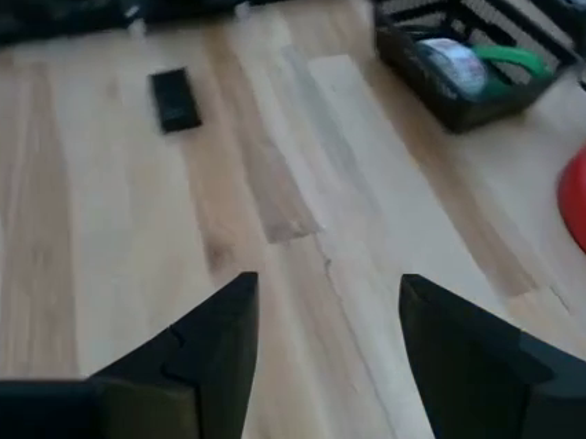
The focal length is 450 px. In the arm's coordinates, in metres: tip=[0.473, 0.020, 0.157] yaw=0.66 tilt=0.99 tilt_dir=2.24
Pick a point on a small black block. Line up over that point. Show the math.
Small black block: pixel (174, 101)
Where the gripper would land: (315, 432)
Offset right in the image: about -0.109 m
Offset up in the image: about 0.246 m
Image right, in the arm's axes = (cos(yaw), sin(yaw)) = (cos(0.66), sin(0.66)) = (0.790, 0.613)
Image up, in the arm's axes = (-sin(yaw), cos(yaw)) = (-0.613, 0.790)
Move = offset right * image right + offset up * image up = -0.109 * (0.790, 0.613) + 0.246 * (-0.613, 0.790) = (-0.237, 0.128) m
Goal = tip + move = (0.473, 0.020) + (-0.237, 0.128) = (0.236, 0.148) m
Length of the move = sqrt((-0.237)^2 + 0.128^2) = 0.269 m
Lined up already (within 0.02 m)? 0.269 >= 0.02, so no
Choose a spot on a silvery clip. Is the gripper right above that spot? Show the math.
Silvery clip: pixel (449, 58)
Where the gripper would land: (315, 432)
Offset right in the image: about 0.110 m
Offset up in the image: about 0.250 m
Image right, in the arm's axes = (cos(yaw), sin(yaw)) = (cos(0.66), sin(0.66)) = (0.790, 0.613)
Image up, in the arm's axes = (-sin(yaw), cos(yaw)) = (-0.613, 0.790)
Move = offset right * image right + offset up * image up = 0.110 * (0.790, 0.613) + 0.250 * (-0.613, 0.790) = (-0.066, 0.265) m
Goal = tip + move = (0.473, 0.020) + (-0.066, 0.265) = (0.407, 0.285) m
Length of the move = sqrt((-0.066)^2 + 0.265^2) = 0.273 m
Lined up (within 0.02 m)? 0.273 >= 0.02, so no
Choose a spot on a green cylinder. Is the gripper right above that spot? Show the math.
Green cylinder: pixel (517, 58)
Where the gripper would land: (315, 432)
Offset right in the image: about 0.172 m
Offset up in the image: about 0.265 m
Image right, in the arm's axes = (cos(yaw), sin(yaw)) = (cos(0.66), sin(0.66)) = (0.790, 0.613)
Image up, in the arm's axes = (-sin(yaw), cos(yaw)) = (-0.613, 0.790)
Move = offset right * image right + offset up * image up = 0.172 * (0.790, 0.613) + 0.265 * (-0.613, 0.790) = (-0.027, 0.315) m
Goal = tip + move = (0.473, 0.020) + (-0.027, 0.315) = (0.446, 0.335) m
Length of the move = sqrt((-0.027)^2 + 0.315^2) = 0.316 m
Lined up (within 0.02 m)? 0.316 >= 0.02, so no
